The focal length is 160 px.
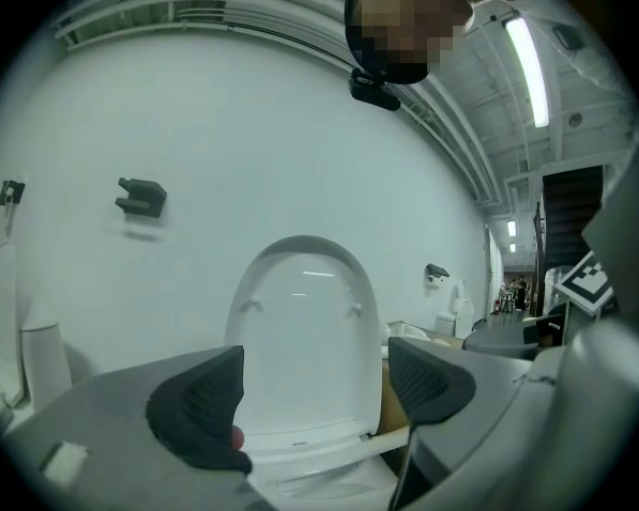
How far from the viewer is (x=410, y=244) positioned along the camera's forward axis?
101.6cm

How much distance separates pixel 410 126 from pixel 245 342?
2095 mm

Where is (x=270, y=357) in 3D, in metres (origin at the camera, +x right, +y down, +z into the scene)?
(-0.105, 0.219, 0.301)

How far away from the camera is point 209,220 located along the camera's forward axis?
19.81 inches

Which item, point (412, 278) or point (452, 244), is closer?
point (412, 278)

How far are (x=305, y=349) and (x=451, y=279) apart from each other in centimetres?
167.0

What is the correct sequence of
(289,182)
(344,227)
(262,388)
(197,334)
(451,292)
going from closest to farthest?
1. (262,388)
2. (197,334)
3. (289,182)
4. (344,227)
5. (451,292)

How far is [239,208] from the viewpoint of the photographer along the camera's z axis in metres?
0.555

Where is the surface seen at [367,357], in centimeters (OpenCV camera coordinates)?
(12.6, 26.3, 36.4)

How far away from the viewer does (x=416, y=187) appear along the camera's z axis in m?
1.139

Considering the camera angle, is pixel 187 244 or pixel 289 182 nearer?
pixel 187 244

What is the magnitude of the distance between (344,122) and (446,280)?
1548 mm

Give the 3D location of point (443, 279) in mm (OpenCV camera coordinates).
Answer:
(1101, 205, 1226)

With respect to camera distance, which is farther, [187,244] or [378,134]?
[378,134]

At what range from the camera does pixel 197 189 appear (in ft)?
1.595

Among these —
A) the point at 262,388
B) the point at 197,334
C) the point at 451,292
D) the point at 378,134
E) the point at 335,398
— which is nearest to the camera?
the point at 262,388

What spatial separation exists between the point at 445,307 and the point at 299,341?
5.156 ft

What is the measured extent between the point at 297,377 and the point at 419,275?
1.065 metres

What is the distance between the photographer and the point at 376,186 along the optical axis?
0.906m

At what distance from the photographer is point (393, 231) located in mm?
939

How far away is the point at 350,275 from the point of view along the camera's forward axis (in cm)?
42.5

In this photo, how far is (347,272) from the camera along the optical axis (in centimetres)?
42.5

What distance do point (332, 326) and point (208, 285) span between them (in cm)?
43.8
